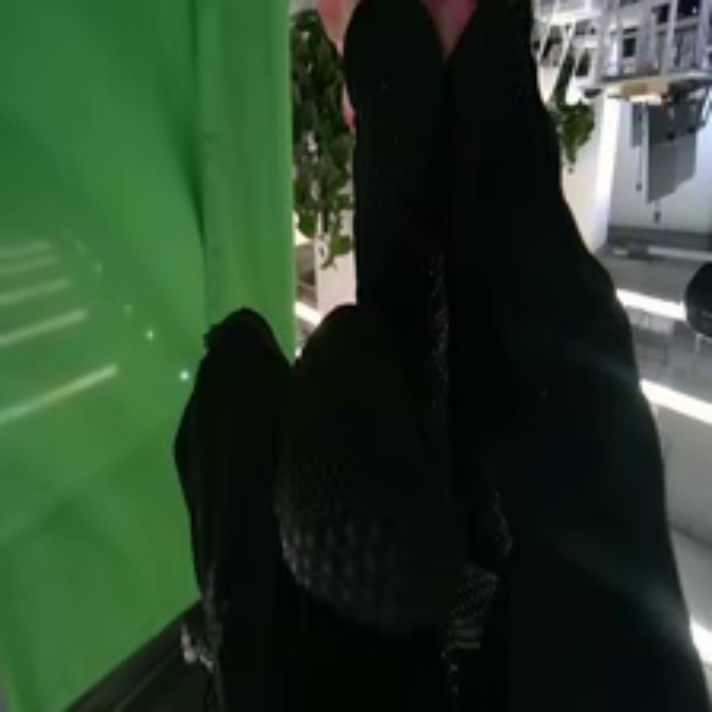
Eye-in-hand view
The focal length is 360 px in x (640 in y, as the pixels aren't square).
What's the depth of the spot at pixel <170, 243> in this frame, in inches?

43.0

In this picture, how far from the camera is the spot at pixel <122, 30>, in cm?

93.9

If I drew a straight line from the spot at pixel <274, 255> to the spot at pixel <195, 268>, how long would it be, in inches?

10.3

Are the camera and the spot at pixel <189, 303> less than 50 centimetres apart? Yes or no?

No

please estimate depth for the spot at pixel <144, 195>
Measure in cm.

102.3

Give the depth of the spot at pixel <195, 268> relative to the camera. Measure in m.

1.157

